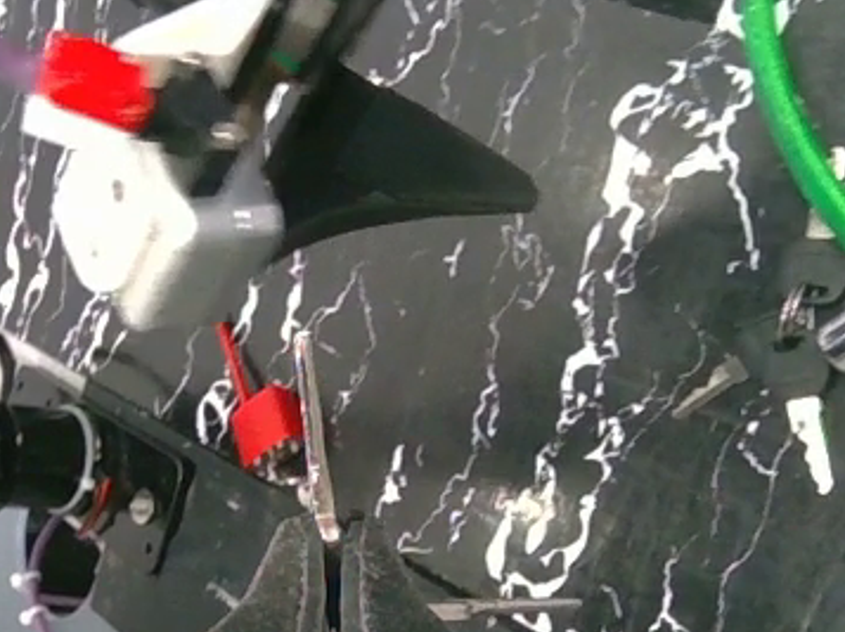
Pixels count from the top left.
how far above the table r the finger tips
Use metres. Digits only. 0.245
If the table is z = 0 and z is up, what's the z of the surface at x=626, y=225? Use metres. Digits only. 0.000
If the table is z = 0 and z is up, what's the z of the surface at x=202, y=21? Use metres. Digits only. 0.205
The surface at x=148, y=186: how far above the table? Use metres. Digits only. 0.238
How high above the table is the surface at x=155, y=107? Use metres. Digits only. 0.241
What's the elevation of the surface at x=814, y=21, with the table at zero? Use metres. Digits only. 0.000
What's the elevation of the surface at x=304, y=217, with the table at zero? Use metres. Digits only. 0.151
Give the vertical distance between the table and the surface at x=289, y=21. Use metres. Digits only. 0.203
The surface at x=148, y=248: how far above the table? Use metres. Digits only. 0.231
